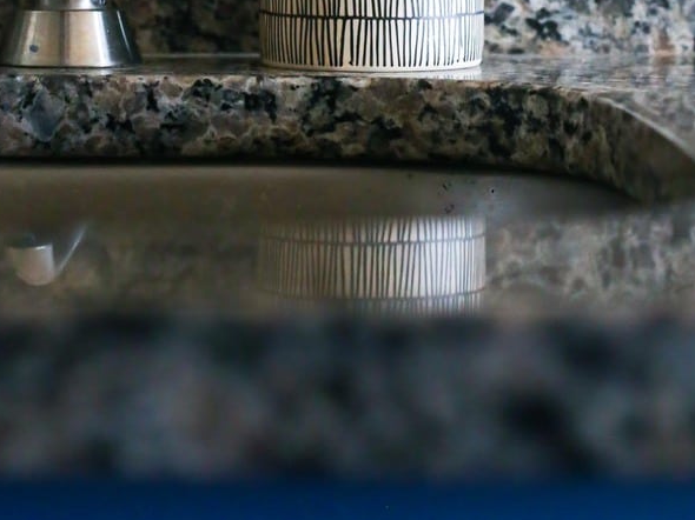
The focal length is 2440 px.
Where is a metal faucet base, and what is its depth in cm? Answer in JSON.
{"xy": [67, 41], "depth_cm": 111.5}
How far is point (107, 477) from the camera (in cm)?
68.6
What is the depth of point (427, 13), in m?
1.10
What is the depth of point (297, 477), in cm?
68.0
